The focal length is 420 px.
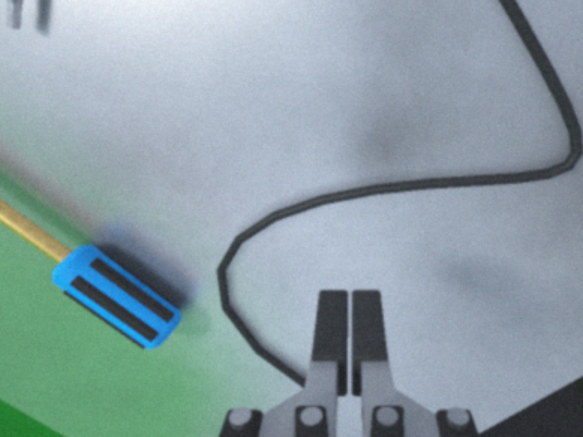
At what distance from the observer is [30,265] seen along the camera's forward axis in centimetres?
25.8

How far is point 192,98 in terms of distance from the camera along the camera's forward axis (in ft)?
0.618

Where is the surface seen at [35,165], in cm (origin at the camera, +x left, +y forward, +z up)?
(12.2, 22.5, 2.6)

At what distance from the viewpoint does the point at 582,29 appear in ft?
0.452

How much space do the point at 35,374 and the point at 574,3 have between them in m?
0.361

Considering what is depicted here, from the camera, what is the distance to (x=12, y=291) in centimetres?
27.1

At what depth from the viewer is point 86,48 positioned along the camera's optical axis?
19.0cm

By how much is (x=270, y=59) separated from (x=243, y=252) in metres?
0.096

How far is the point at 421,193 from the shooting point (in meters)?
0.182

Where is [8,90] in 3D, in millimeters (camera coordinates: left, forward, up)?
(125, 209, 58)

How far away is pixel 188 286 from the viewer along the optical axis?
0.785ft

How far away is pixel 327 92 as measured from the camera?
0.565ft
